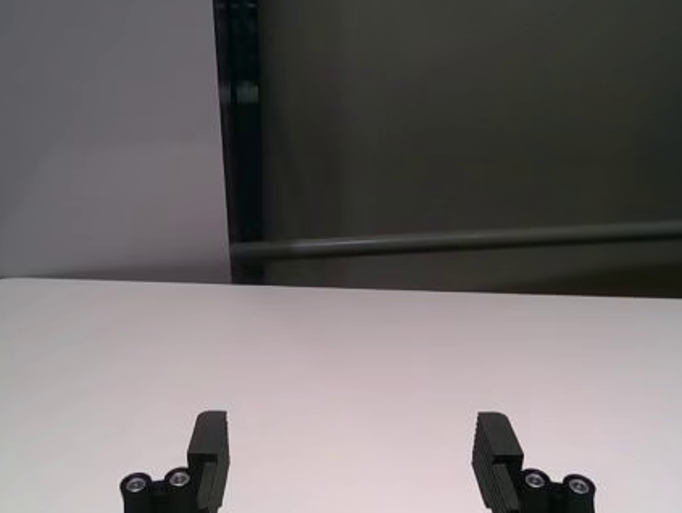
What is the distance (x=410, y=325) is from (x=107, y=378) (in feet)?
0.74

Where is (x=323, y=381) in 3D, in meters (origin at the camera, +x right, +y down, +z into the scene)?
(-0.012, 0.082, 0.415)

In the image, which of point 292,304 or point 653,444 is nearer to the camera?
point 653,444

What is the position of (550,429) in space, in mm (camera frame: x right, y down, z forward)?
(122, 101, 370)

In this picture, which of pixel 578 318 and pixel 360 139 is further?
pixel 360 139

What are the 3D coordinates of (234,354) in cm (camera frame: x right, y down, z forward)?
(-7.6, 6.9, 44.8)

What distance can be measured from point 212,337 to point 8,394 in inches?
5.53

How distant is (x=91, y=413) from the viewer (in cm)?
37.9

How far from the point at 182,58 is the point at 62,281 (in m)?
0.23

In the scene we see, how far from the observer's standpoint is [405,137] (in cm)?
93.0

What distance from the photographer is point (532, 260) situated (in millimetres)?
999

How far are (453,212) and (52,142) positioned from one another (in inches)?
24.22

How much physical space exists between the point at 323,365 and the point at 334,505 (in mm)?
136

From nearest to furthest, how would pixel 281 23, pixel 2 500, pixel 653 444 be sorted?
pixel 2 500 < pixel 653 444 < pixel 281 23

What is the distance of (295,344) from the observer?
46.2 centimetres

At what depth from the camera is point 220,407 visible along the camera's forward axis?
38.6 cm

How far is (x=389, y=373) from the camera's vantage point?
0.43 metres

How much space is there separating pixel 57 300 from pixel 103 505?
26.7cm

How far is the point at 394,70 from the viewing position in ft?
2.93

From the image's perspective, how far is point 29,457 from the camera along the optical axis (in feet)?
1.11

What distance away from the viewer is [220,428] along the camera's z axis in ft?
0.54

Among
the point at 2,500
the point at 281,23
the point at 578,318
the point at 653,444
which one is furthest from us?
the point at 281,23

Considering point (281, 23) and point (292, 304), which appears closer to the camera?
point (292, 304)
